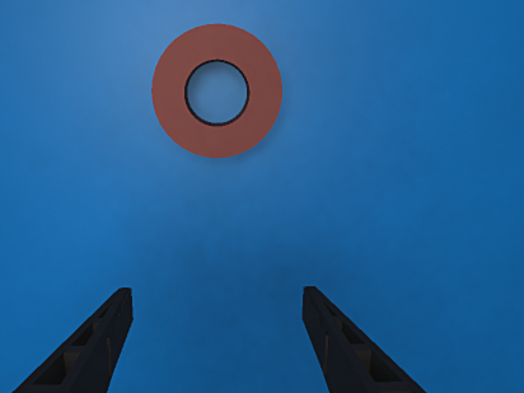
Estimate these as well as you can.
How far must you still advance to be level with the roll of tape near column 202, row 51?
4.5 cm

How far in front of the end effector tip, along its axis, is the spot at pixel column 472, row 18?
6.3 cm

right of the claw: the spot at pixel column 169, row 298?
no

What forward distance along the gripper's axis separates the fingertips from the spot at pixel column 467, row 27?
6.3 cm

Where's the spot at pixel column 467, row 27 relative to the claw, left or right?
right

So is the spot at pixel column 472, row 18 left of the fingers, or right of them?
right

